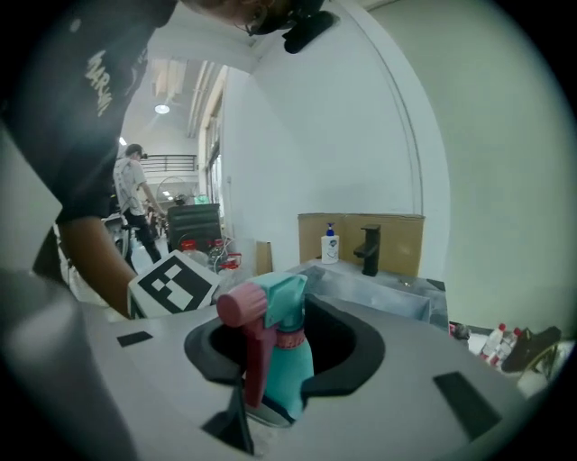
> Could you estimate how far the soap pump at (329, 245) is from the camera (inches)? Roughly is fine. Format: JSON
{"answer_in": 21}
> Find the real distance, not the image one, between the soap pump at (329, 245) and the black tap at (370, 250). [inches] Roughly is fine. Format: JSON
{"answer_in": 8}
> depth from camera for the point at (182, 189)
[inches] Roughly is fine. Format: JSON
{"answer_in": 177}
